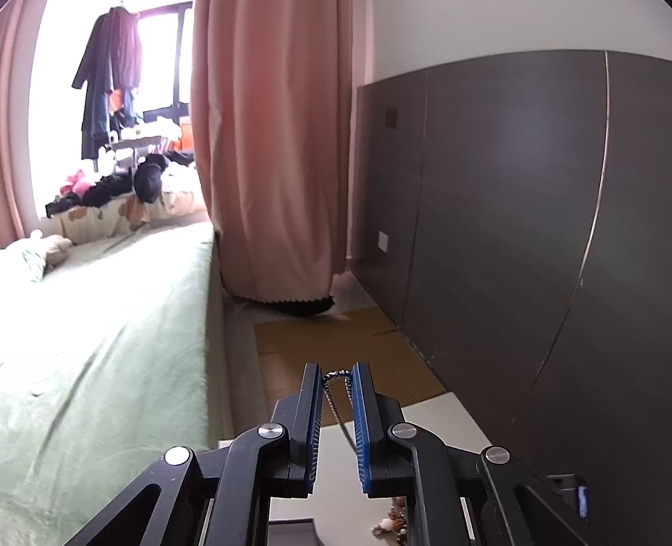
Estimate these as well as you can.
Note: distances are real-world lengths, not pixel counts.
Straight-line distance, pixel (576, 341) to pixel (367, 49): 171 centimeters.
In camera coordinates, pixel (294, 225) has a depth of 142 centimeters.
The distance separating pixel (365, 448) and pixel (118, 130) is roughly 206 centimeters.
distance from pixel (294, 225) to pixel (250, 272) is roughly 33 centimeters
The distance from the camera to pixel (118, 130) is 136 centimeters.
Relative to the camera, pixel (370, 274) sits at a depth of 171 centimeters.
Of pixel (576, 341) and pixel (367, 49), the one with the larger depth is pixel (367, 49).
